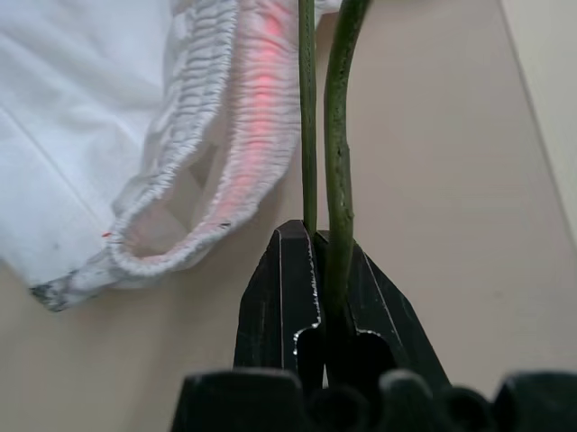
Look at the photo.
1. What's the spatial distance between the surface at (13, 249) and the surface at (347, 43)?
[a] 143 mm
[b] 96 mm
a
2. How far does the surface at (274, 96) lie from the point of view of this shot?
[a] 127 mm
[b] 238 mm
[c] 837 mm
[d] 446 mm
a
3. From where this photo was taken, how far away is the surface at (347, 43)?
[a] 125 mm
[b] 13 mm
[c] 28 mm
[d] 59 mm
d
